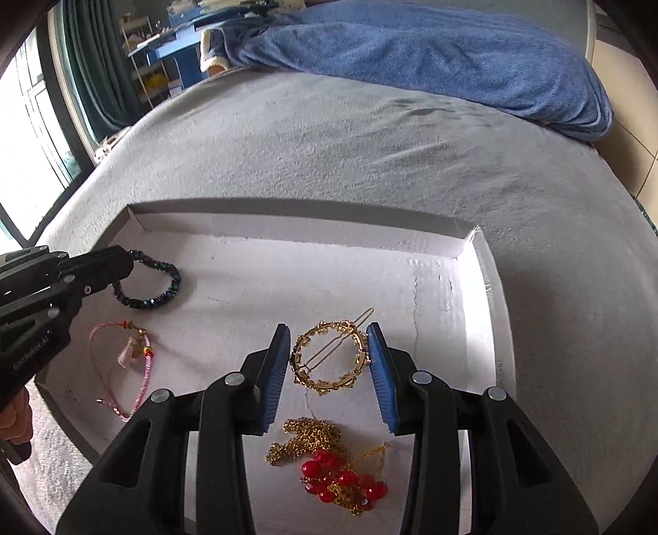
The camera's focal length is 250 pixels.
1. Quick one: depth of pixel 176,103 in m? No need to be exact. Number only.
0.44
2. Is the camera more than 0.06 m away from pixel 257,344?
Yep
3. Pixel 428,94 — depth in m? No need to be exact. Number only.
0.48
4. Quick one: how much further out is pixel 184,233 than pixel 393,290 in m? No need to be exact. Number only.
0.04
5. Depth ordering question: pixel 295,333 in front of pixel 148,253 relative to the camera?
Yep
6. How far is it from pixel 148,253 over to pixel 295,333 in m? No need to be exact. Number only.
0.16
